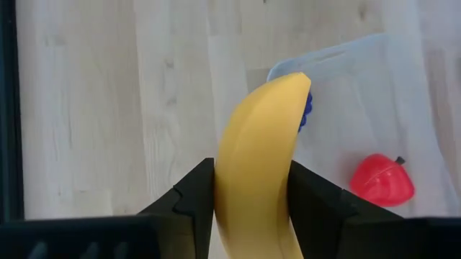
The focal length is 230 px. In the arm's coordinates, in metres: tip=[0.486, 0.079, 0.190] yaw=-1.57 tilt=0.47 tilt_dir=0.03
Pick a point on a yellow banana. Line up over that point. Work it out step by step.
Yellow banana: at (260, 158)
Going straight down, the gripper lands at: (254, 172)
Error right in the picture ≈ 0.000 m
Error up in the picture ≈ 0.006 m
Picture right, in the arm's axes = (cos(yaw), sin(yaw)) = (cos(-1.57), sin(-1.57)) = (0.001, -1.000)
Picture up, in the arm's axes = (-sin(yaw), cos(yaw)) = (1.000, 0.001)
Move = error right × picture right + error up × picture up = 0.000 × (0.001, -1.000) + 0.006 × (1.000, 0.001) = (0.006, 0.000) m
New position = tip + move = (0.486, 0.079) + (0.006, 0.000) = (0.492, 0.079) m
Distance to move = √(0.006² + 0.000²) = 0.006 m
Lined up to begin with (within 0.02 m)? 0.006 < 0.02, so yes
